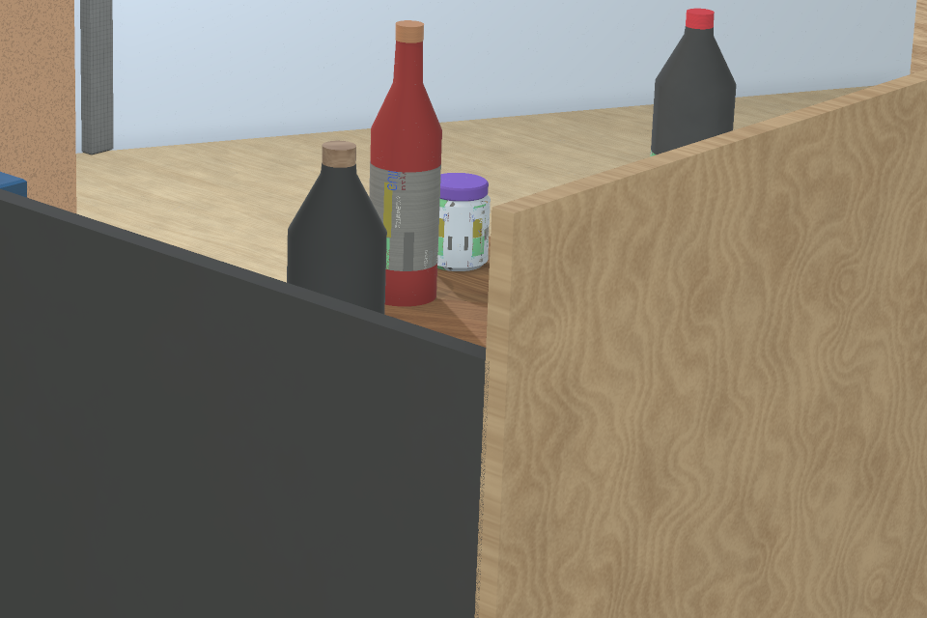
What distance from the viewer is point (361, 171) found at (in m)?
5.562

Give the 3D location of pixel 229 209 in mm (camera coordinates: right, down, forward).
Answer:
(-457, -195, 5286)

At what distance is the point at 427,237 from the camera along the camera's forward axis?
2.890 m

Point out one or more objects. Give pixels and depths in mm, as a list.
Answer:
- jar (463,222): 3008 mm

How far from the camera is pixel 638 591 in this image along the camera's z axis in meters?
2.139

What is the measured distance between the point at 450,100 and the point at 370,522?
12.864ft

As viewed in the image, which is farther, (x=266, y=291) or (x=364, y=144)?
(x=364, y=144)

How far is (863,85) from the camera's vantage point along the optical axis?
20.904 ft

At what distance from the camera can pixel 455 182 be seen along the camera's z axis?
302.2cm

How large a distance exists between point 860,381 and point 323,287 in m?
0.473

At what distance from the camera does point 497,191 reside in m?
5.462

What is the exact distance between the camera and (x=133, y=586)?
2.265 meters

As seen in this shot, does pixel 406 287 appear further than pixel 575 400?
Yes

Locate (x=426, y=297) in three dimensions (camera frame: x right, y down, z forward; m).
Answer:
(-0.040, -0.012, 2.914)

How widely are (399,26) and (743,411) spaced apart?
797 millimetres

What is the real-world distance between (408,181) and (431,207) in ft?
0.139

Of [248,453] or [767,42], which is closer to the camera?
[248,453]

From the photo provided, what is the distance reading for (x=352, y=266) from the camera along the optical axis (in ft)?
7.759
